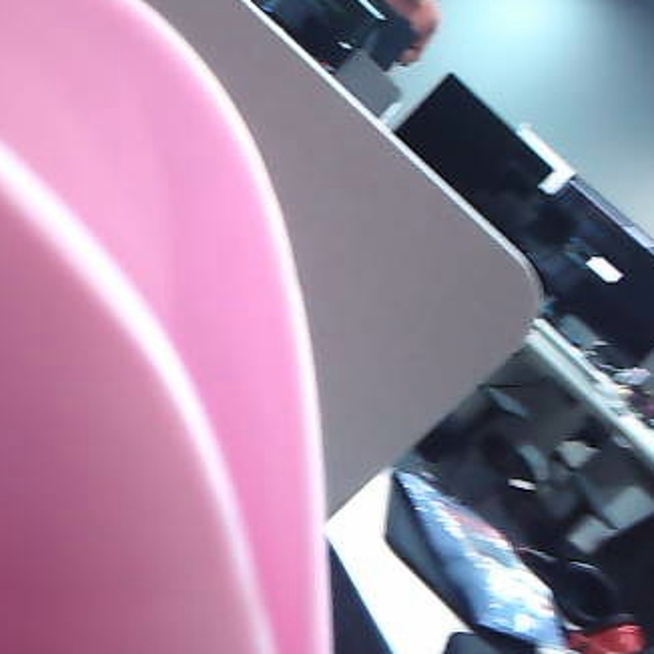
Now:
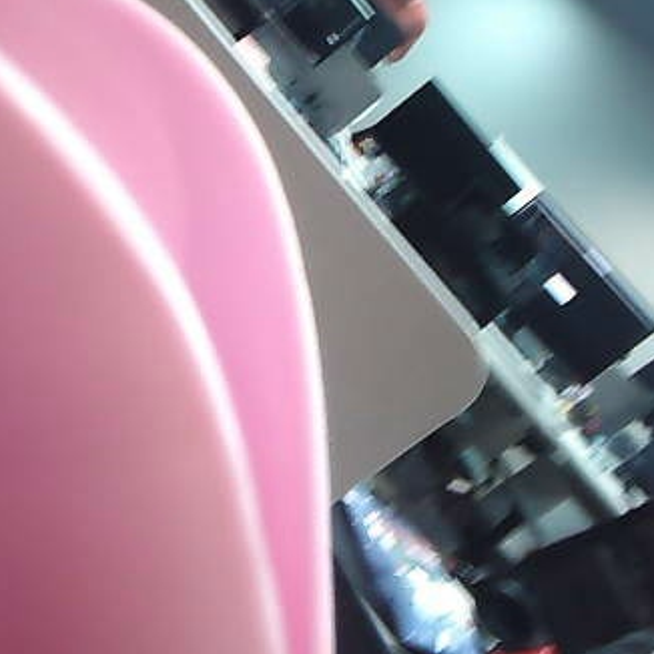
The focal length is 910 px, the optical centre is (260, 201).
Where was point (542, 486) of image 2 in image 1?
[606, 474]
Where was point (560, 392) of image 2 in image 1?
[614, 376]
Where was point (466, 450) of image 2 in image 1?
[523, 446]
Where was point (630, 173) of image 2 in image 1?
out of view
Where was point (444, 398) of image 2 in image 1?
[493, 340]
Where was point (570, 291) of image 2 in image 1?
[615, 273]
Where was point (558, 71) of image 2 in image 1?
[576, 53]
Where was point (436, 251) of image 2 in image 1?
hidden
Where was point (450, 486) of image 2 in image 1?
[512, 483]
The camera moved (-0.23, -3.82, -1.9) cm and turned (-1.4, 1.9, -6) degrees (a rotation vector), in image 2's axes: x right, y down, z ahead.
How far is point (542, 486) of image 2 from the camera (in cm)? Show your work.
Same point in image 1: (606, 474)
Lens distortion: small
Without the rotation = (606, 474) rotated by (1.4, -1.9, 6) degrees = (541, 479)
Parallax in y = 479 - 486 = -7 px, too small to triangulate
Depth by eye ≈ 353.0 cm
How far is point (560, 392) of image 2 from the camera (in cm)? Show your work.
Same point in image 1: (614, 376)
Lens distortion: small
Without the rotation = (614, 376) rotated by (1.4, -1.9, 6) degrees = (560, 385)
Parallax in y = 385 - 392 = -7 px, too small to triangulate
Depth by eye ≈ 398.6 cm
